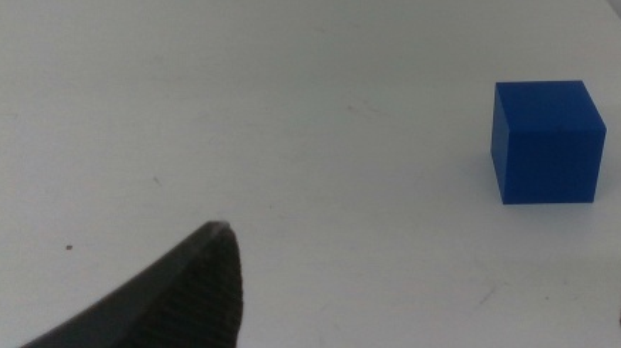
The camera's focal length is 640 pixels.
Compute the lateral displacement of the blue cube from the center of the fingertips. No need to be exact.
Close to 7 cm to the right.
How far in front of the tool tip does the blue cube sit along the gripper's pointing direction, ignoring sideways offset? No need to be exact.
About 21 cm along the axis.
